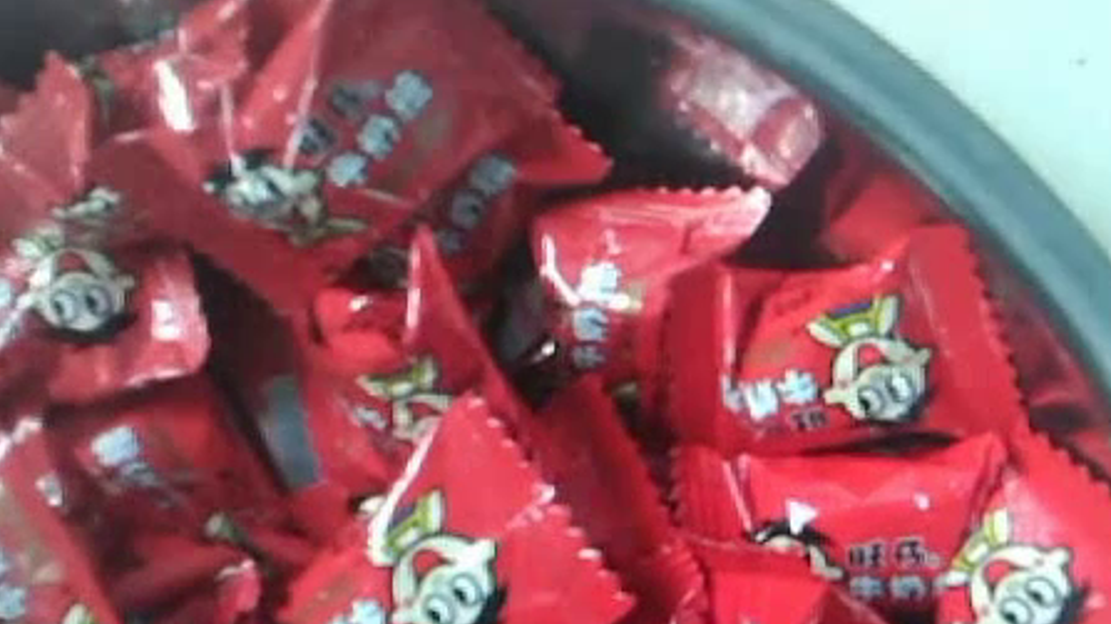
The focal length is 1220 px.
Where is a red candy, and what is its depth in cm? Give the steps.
Location: (791, 361)
Edge pixels: (669, 358), (995, 327)
Span in pixels = sqrt((995 - 669)^2 + (358 - 327)^2) = 327 px
Actual span: about 3.8 cm
Distance from the camera = focal length * actual span / span in pixels = 1220 * 3.8 / 327 = 14.2 cm
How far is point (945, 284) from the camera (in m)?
0.129
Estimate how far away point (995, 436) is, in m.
0.139
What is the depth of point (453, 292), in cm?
13.4
